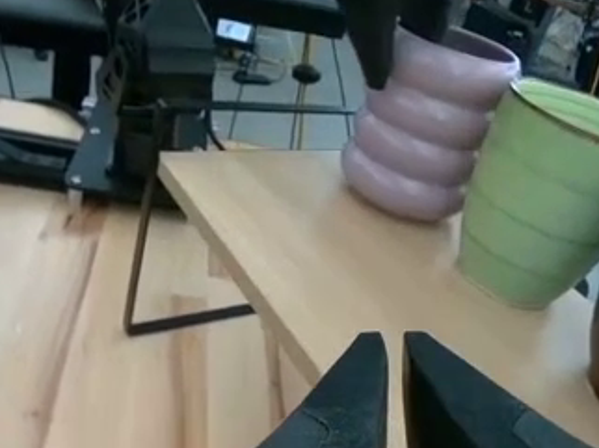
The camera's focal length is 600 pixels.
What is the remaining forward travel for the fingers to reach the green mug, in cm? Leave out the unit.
17.6
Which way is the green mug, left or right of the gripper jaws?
right
